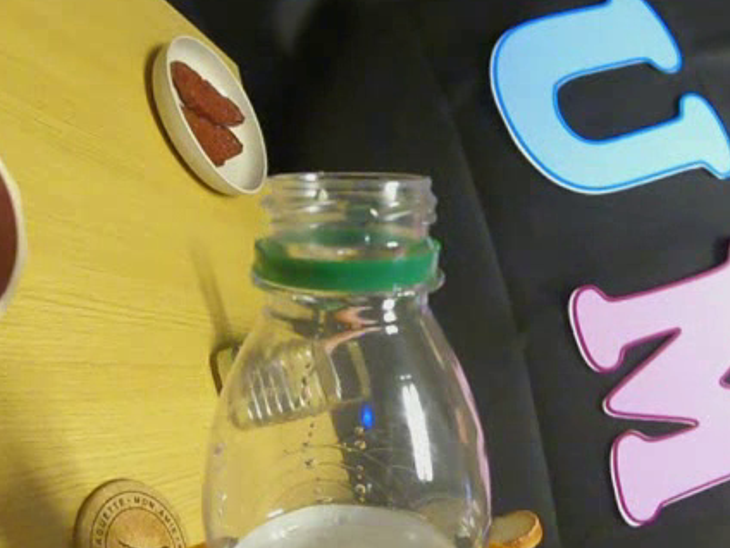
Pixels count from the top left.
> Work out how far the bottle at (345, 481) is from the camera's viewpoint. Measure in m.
0.091
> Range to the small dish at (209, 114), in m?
0.605
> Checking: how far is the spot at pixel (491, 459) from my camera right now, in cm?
62.9
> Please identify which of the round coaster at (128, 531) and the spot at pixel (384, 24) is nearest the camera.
round coaster at (128, 531)
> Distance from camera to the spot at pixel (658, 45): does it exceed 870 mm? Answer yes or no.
no
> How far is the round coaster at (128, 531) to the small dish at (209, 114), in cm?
50.5
